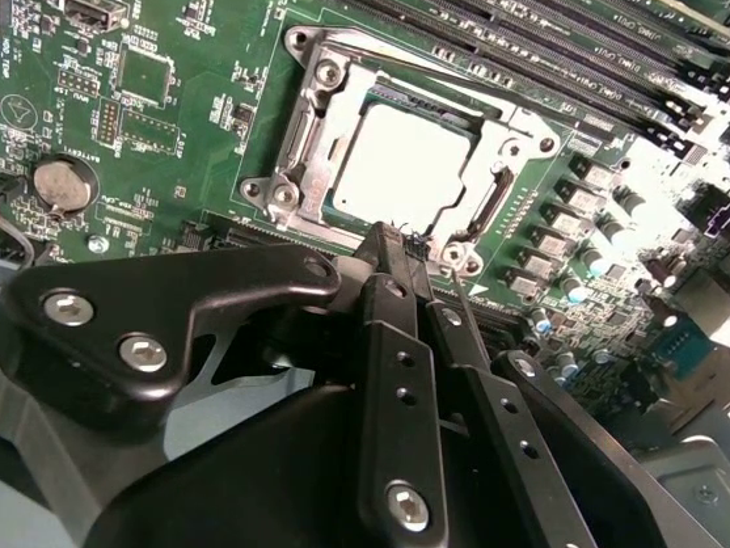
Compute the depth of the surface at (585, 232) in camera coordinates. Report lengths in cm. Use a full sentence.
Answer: The estimated depth of the surface at (585, 232) from the camera is 21.0 centimetres.
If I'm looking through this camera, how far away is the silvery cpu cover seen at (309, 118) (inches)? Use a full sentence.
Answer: Looking through the camera, the silvery cpu cover seen at (309, 118) is about 6.9 inches away.
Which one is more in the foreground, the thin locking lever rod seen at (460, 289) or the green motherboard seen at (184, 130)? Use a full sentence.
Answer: Between the green motherboard seen at (184, 130) and the thin locking lever rod seen at (460, 289), the nearer to the camera turns out to be the green motherboard.
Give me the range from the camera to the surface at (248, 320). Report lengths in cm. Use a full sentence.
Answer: Seen from the camera, the surface at (248, 320) lies at a depth of 10.2 centimetres.
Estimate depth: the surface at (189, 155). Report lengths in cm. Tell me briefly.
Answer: The surface at (189, 155) sits 18.9 centimetres from the camera.
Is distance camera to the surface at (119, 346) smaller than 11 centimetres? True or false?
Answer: true
